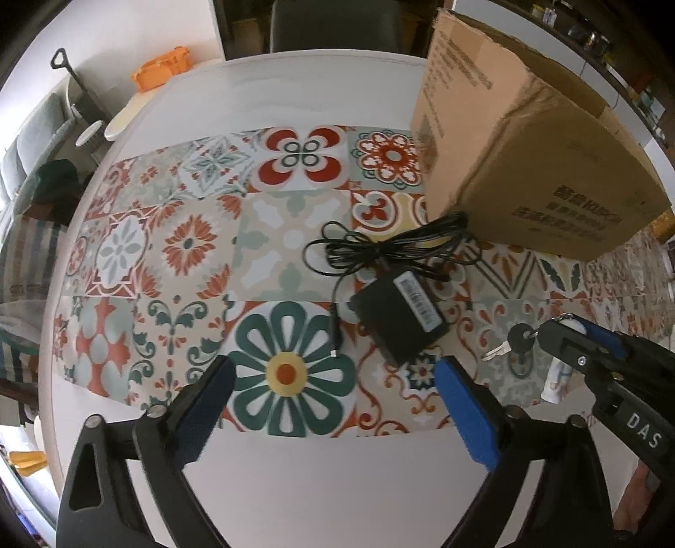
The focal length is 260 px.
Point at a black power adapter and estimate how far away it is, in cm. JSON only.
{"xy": [395, 307], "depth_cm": 14.8}
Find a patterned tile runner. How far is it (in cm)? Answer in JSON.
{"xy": [186, 265], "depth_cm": 18.8}
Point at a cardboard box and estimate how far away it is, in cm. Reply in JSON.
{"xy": [519, 145], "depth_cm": 9.5}
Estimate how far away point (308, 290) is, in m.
0.183
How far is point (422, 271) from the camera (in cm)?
18.0
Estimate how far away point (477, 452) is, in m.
0.064
